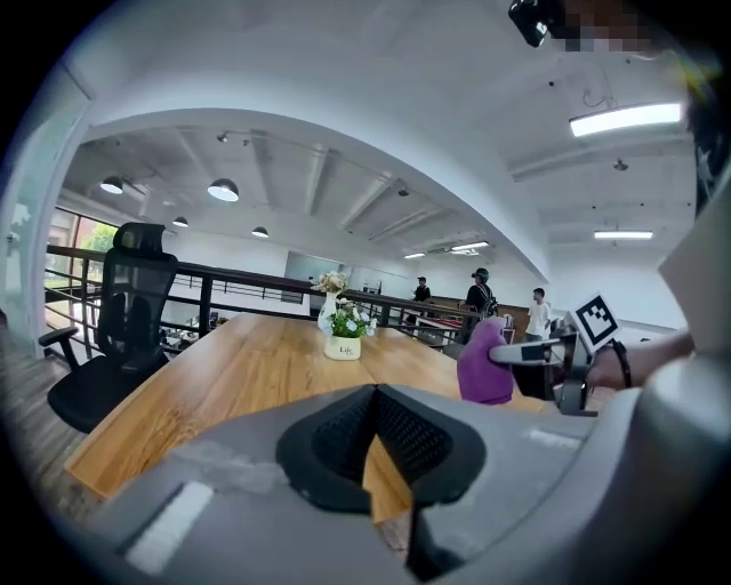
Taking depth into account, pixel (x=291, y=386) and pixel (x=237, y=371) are 5.8 inches apart.
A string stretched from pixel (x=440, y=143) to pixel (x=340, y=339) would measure 87.0 inches.
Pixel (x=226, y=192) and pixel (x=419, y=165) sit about 108.2 inches from each other.
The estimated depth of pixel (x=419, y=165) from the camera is 51.7 inches.
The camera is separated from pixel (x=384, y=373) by 20.3 inches.
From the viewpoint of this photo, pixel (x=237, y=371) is 13.4 inches away.
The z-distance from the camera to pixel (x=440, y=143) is 56.9 inches.
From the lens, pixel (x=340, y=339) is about 21.5 inches away.
